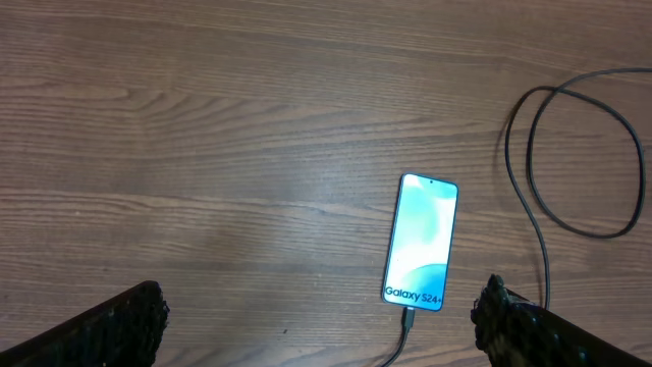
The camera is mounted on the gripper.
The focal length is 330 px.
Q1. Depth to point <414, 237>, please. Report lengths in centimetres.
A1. Approximately 40.2cm.

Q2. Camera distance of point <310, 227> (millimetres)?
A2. I'd say 391mm.

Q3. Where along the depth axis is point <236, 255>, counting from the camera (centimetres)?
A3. It's 37.5cm away.

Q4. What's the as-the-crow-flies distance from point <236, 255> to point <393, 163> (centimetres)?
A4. It comes to 21.9cm.

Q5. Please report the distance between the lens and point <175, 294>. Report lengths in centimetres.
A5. The depth is 35.9cm.

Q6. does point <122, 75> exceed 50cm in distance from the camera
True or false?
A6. False

